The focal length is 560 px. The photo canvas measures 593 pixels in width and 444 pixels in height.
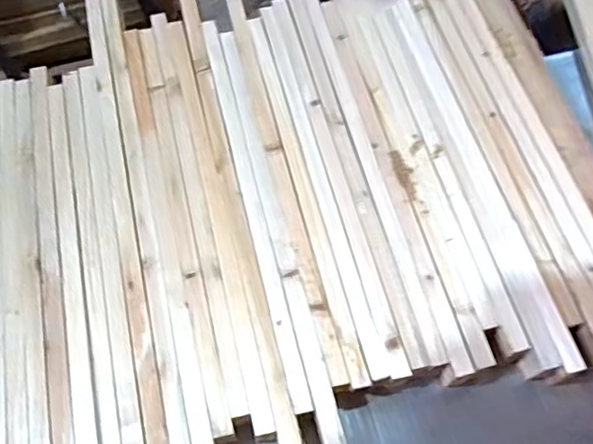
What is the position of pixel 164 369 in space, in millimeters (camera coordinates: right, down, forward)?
(-121, 136, 503)

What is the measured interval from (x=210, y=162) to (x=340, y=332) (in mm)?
234

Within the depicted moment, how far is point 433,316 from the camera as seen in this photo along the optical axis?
0.528 m

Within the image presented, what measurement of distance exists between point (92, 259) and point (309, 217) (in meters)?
0.223

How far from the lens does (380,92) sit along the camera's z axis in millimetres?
652

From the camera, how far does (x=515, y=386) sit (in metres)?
0.548

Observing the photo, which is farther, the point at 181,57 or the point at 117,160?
the point at 181,57

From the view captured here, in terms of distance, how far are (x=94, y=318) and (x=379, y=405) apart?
285mm

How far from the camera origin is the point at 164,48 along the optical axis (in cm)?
68.4

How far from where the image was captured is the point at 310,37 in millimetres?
693

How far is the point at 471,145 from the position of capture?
0.616m

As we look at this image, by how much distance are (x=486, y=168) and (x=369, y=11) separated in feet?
0.855

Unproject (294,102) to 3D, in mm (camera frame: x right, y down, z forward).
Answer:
(-2, -137, 647)

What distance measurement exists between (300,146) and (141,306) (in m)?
0.242

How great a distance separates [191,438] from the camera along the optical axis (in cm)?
47.5

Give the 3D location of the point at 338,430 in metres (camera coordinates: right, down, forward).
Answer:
(0.037, 0.182, 0.481)

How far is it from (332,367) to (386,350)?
53 mm

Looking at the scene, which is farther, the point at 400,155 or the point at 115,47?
the point at 115,47

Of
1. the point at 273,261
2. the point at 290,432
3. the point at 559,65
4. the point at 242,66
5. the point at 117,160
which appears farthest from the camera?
the point at 559,65

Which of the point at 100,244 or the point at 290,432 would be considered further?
the point at 100,244

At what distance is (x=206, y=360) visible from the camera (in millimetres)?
508

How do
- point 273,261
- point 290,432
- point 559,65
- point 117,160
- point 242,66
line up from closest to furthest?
1. point 290,432
2. point 273,261
3. point 117,160
4. point 242,66
5. point 559,65

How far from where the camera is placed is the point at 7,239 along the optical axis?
55.7 centimetres
